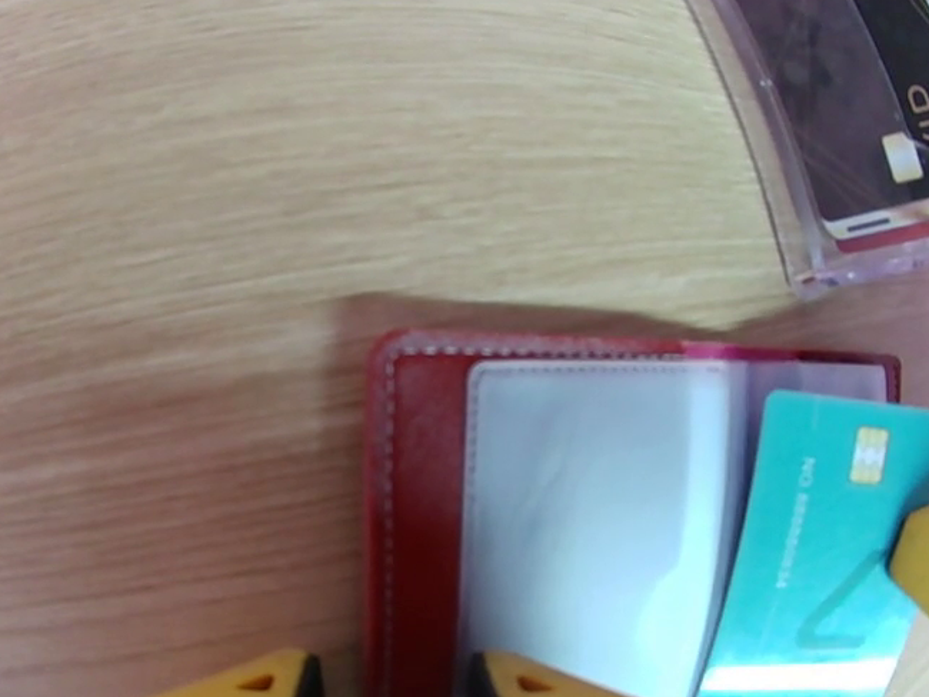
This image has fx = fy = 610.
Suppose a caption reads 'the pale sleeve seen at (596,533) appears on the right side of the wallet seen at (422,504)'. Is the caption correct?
yes
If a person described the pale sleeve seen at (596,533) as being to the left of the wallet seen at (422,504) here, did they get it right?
no
